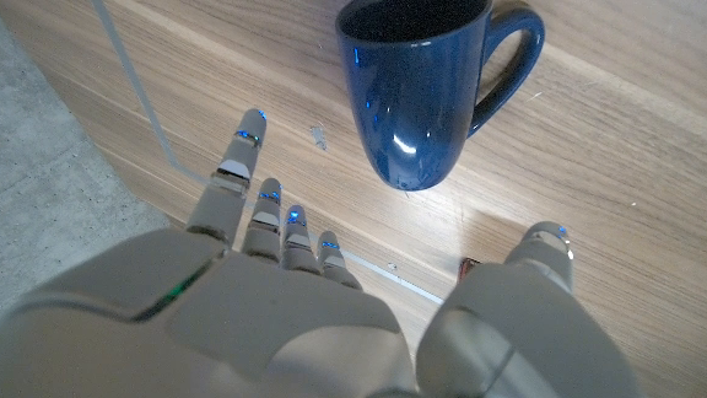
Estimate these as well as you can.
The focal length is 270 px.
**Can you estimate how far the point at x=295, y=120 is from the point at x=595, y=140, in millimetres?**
About 266 millimetres.

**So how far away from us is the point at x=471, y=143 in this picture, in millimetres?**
About 233 millimetres.

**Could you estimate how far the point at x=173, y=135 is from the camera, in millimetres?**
About 433 millimetres.

